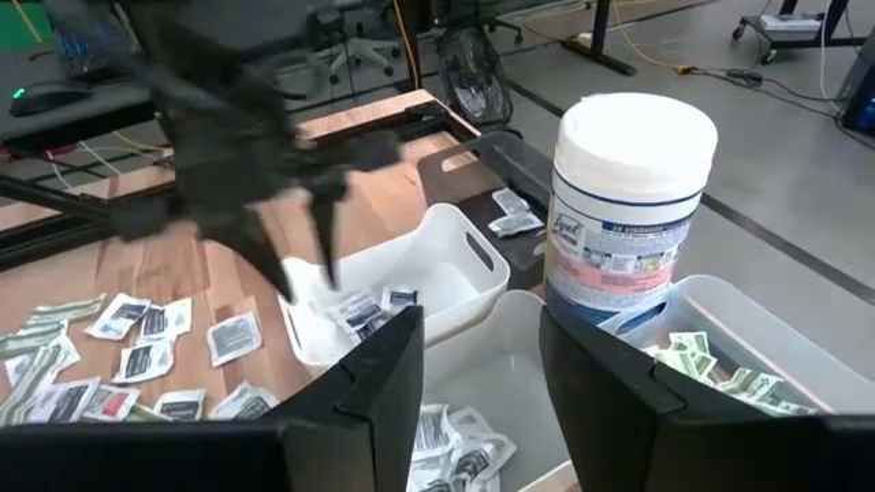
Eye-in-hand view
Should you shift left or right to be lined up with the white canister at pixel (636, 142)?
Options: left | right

right

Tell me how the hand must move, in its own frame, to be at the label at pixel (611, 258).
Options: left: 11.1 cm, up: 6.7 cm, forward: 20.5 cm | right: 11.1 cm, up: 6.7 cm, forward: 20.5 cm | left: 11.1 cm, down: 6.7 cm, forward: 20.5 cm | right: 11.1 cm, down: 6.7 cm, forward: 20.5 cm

right: 11.1 cm, down: 6.7 cm, forward: 20.5 cm

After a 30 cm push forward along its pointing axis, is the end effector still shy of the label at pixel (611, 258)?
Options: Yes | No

No

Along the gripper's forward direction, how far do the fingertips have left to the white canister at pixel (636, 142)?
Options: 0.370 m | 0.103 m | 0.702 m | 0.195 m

0.195 m

